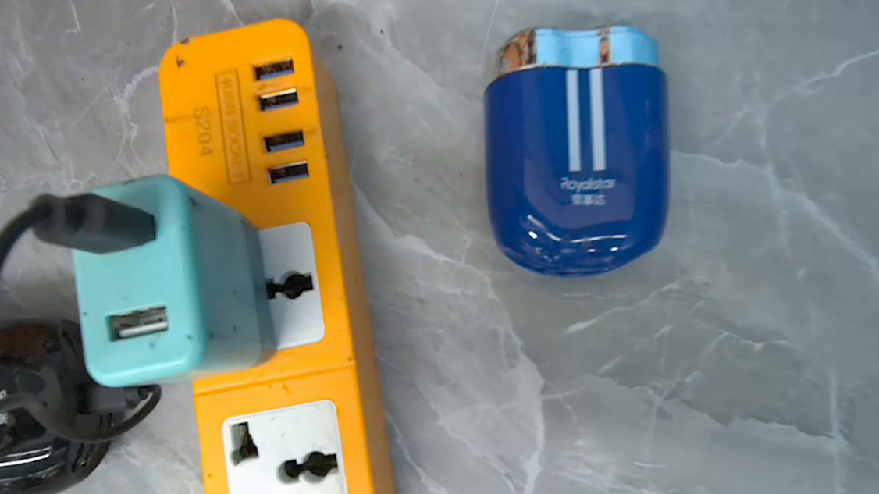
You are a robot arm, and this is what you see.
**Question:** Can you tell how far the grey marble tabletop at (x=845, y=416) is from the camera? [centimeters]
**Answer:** 17.2

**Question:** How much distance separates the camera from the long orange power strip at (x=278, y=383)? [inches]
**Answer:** 6.0

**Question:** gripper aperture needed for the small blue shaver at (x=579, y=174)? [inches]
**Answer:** 2.1

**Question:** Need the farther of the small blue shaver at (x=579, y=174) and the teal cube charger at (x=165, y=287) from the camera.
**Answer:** small blue shaver

